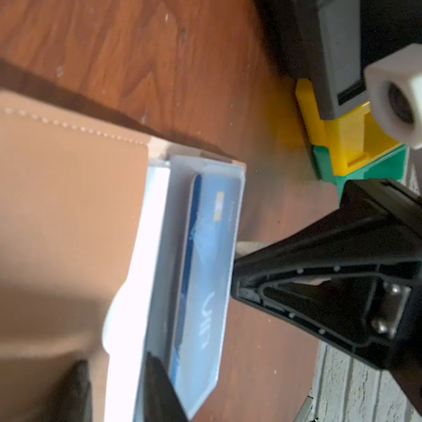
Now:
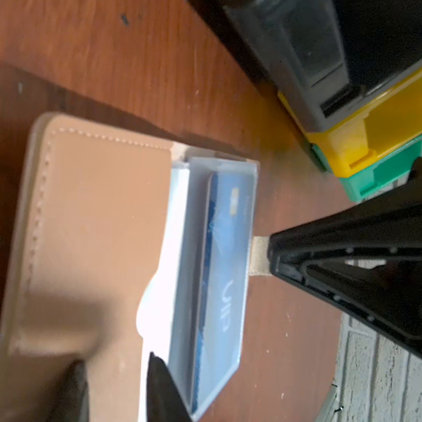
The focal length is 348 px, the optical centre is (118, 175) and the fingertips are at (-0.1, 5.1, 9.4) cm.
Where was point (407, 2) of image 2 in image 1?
[406, 27]
